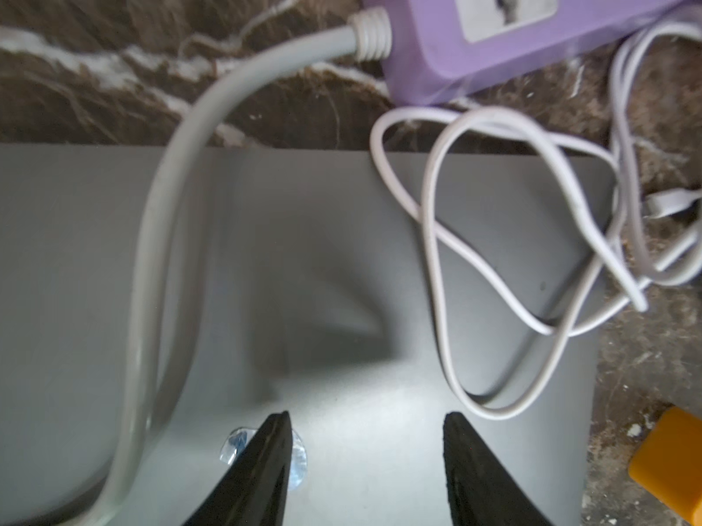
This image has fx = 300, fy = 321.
end effector move to the plug @ (671,202) (L/R, U/D, F/B): 6.1 inches right, 1.8 inches up and 3.2 inches forward
